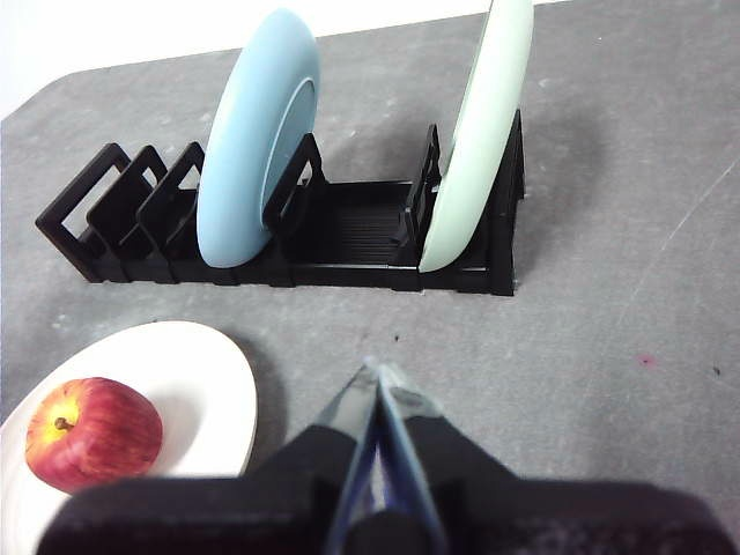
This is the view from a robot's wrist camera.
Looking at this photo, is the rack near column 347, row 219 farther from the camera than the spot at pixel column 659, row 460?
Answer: yes
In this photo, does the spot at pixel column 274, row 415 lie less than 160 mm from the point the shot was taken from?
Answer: no
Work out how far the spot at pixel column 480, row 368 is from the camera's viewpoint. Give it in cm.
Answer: Maybe 34 cm.
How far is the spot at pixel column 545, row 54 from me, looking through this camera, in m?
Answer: I'd estimate 0.59 m.
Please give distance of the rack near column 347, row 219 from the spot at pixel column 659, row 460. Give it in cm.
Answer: About 30 cm.
